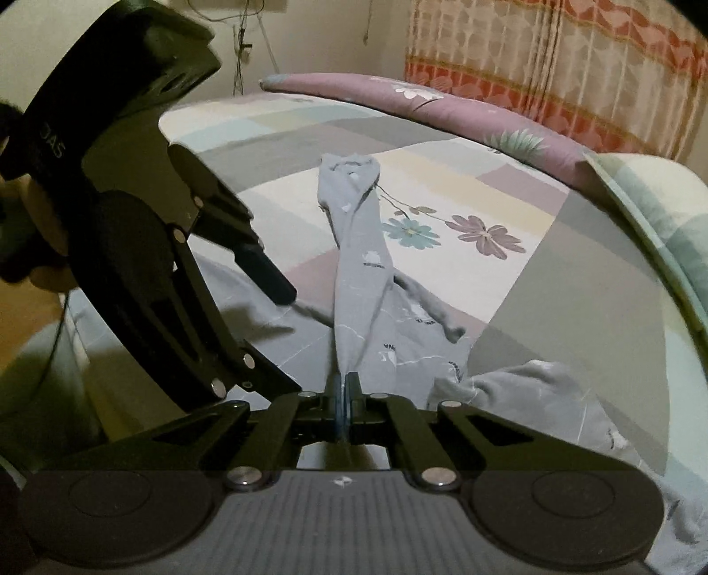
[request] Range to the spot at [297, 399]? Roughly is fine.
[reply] Roughly 10 cm.
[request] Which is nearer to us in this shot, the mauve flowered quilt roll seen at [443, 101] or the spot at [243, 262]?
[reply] That's the spot at [243, 262].
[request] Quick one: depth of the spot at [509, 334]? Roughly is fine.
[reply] 27 cm or so.
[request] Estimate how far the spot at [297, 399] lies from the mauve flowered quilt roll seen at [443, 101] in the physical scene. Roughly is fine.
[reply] Close to 102 cm.
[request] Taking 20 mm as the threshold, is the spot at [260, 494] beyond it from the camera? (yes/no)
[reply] Yes.
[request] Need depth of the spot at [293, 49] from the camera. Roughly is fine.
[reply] 168 cm or so.
